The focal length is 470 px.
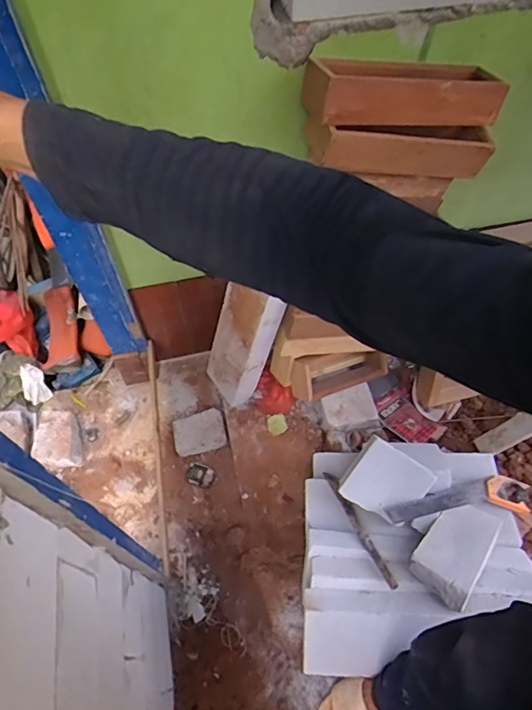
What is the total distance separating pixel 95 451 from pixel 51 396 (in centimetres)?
32.9

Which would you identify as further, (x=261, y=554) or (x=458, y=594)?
(x=261, y=554)

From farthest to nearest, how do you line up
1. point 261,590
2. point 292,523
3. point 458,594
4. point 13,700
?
point 292,523 > point 261,590 > point 458,594 > point 13,700

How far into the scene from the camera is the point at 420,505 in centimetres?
130.1

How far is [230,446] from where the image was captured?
1.875m

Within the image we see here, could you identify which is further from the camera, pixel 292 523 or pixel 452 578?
pixel 292 523

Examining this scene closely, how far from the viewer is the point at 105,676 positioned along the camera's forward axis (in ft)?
2.907

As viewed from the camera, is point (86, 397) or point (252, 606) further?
point (86, 397)

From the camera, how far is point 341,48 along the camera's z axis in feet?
3.895

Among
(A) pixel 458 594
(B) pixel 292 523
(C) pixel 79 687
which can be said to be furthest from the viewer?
(B) pixel 292 523

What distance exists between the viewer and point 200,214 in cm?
30.7

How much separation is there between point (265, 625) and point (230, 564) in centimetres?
25.3

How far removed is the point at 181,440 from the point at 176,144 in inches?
64.43

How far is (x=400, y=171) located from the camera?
1.283 meters

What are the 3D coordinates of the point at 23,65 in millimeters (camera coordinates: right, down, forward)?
(-487, -580, 944)

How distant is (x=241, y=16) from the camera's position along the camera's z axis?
1.026 m

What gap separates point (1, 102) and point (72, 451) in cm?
169.7

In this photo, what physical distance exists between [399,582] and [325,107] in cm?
117.2

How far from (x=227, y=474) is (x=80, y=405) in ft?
2.363

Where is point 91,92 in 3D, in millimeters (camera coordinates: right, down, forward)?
(-393, -591, 1059)

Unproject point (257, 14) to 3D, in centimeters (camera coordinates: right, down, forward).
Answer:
(-1.9, -75.8, 104.7)

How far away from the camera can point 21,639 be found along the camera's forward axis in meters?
0.586

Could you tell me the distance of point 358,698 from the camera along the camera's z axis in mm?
1133
